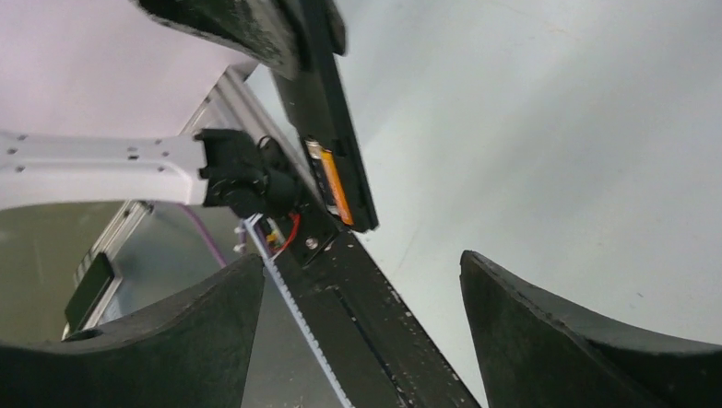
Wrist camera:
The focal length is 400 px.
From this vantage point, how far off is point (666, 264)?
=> Approximately 312 millimeters.
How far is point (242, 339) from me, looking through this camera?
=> Approximately 121 millimeters.
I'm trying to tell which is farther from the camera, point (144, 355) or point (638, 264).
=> Point (638, 264).
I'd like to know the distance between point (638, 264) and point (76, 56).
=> Approximately 740 millimeters.
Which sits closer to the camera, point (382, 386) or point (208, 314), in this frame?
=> Point (208, 314).
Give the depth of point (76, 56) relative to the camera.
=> Approximately 577 millimeters.
